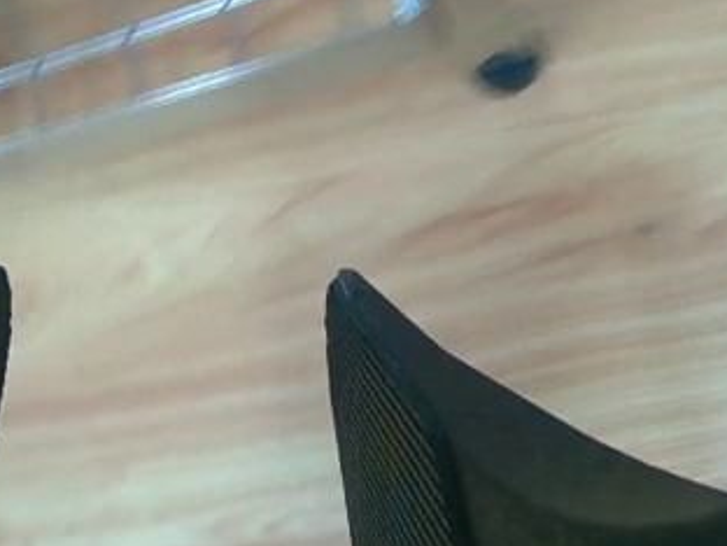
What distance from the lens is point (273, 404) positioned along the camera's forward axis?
13.55 inches

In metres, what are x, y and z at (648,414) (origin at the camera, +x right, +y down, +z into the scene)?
(0.081, 0.040, 0.312)

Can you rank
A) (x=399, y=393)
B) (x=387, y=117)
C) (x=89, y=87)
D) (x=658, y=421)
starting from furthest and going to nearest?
(x=89, y=87)
(x=387, y=117)
(x=658, y=421)
(x=399, y=393)

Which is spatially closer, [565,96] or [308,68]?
[565,96]

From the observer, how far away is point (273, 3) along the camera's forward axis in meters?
0.36

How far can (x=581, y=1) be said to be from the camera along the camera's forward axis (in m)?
0.33

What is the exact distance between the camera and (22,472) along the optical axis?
1.210 ft

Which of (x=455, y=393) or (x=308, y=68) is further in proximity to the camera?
(x=308, y=68)

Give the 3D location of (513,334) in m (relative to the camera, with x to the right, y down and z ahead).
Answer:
(0.045, 0.018, 0.325)

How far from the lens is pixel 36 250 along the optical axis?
0.38 m

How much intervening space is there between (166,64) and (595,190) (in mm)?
162

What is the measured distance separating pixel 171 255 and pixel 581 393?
0.480 ft

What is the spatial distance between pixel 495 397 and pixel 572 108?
244mm

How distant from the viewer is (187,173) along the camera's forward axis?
363 mm

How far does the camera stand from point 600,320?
1.046ft

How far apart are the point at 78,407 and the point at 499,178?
0.17m

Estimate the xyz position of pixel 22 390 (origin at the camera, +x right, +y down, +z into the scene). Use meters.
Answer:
(-0.129, 0.045, 0.372)

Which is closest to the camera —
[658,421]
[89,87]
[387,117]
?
[658,421]

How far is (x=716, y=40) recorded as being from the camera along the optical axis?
0.32m

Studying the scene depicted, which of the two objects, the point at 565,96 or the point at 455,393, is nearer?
the point at 455,393

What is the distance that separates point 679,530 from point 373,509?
62mm

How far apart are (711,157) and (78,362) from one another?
226 mm

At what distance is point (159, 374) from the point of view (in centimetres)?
35.7
